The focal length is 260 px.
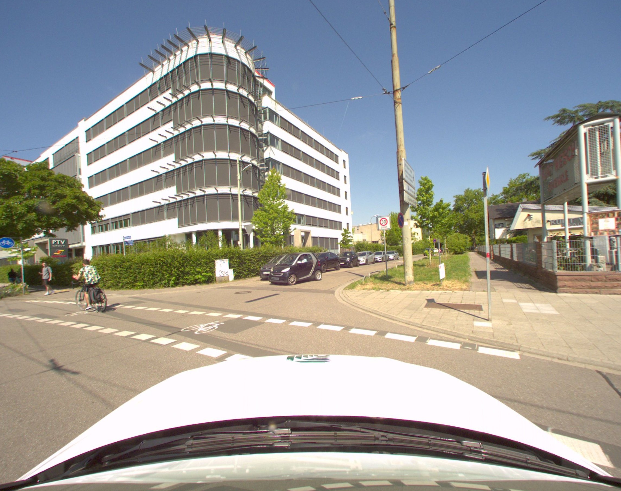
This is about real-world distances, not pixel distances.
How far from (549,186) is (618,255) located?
3.92 meters

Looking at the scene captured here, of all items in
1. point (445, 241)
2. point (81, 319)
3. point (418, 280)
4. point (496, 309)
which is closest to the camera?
point (496, 309)

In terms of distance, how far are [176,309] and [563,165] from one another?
1263 centimetres

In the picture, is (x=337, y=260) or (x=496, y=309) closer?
(x=496, y=309)

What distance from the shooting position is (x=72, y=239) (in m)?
36.5

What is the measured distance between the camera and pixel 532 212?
20.6 meters

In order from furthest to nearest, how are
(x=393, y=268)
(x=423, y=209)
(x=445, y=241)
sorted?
1. (x=445, y=241)
2. (x=423, y=209)
3. (x=393, y=268)

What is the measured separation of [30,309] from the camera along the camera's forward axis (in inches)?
345

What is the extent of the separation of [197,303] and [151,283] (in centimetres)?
784

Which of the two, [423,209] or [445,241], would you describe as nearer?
[423,209]

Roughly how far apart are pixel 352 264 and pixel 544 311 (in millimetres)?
19075

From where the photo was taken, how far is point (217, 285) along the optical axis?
1316cm

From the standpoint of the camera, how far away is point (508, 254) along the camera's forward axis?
1575cm

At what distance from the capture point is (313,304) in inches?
283

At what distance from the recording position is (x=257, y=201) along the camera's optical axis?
25740 mm

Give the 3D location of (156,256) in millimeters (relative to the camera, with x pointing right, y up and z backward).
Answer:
(-8231, -598, -13884)

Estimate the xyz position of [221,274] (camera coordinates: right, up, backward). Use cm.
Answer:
(-537, -175, -1571)

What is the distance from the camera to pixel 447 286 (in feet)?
28.2

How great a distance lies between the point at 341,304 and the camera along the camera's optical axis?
711 cm

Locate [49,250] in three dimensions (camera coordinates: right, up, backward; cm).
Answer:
(-3653, -79, -3605)

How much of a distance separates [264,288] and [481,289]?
7545 mm

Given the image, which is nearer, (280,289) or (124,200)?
(280,289)

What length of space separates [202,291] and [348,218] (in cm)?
4476
